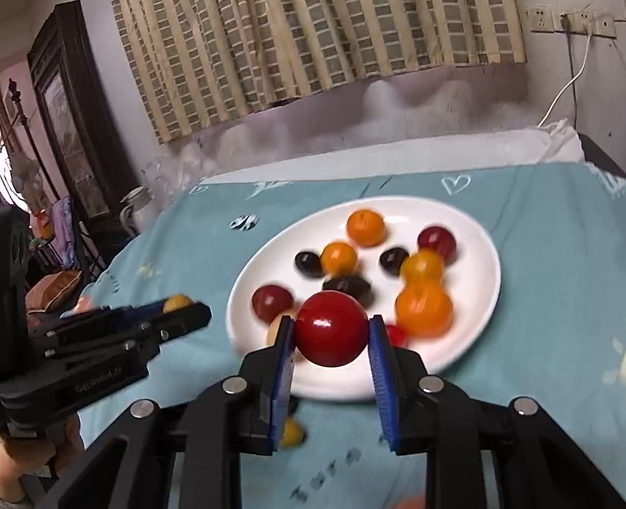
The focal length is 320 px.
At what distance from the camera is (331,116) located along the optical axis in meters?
1.057

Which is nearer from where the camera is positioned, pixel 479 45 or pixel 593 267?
pixel 593 267

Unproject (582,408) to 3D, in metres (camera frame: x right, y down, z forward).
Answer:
(0.168, 0.101, 0.127)

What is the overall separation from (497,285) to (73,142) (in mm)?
1919

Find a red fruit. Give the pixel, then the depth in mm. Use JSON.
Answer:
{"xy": [331, 329], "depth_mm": 114}

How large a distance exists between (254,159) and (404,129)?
2.051 feet

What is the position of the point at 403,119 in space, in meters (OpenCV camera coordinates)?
(0.304, -0.463, 0.977)

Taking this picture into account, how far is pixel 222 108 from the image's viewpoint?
3.646 ft

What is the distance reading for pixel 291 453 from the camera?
0.198m

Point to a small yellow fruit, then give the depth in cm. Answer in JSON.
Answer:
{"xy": [176, 303], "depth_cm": 20.0}

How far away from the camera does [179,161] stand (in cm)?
125.8

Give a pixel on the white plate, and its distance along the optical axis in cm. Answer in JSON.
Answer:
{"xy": [482, 270], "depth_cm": 24.8}

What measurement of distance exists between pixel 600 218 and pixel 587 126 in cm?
86.1

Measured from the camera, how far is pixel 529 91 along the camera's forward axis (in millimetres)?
739

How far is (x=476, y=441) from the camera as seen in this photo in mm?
51

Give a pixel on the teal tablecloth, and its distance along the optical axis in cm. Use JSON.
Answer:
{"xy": [595, 301], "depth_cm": 17.4}

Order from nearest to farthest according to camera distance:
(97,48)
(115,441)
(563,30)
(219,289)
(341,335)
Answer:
1. (115,441)
2. (341,335)
3. (219,289)
4. (563,30)
5. (97,48)

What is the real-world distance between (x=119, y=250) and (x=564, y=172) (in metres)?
1.954

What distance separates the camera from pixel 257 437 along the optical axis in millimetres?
63

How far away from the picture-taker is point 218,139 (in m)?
1.262

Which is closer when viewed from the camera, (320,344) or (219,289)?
(320,344)
